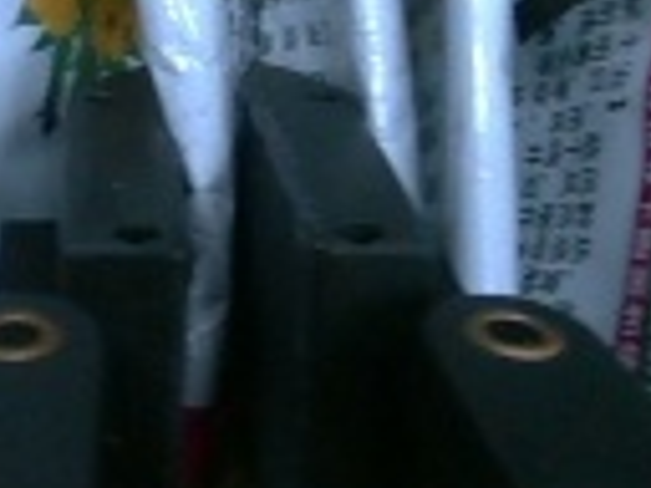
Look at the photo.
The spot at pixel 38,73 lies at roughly 8 cm from the camera.
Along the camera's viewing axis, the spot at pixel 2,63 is 8 cm out.
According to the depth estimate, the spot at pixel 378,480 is 8 cm from the camera.
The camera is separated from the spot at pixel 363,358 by 8 cm.
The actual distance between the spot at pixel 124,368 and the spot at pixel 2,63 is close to 3 cm.
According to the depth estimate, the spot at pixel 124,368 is 7 cm from the camera.
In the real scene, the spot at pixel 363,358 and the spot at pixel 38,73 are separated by 3 cm, point to point.
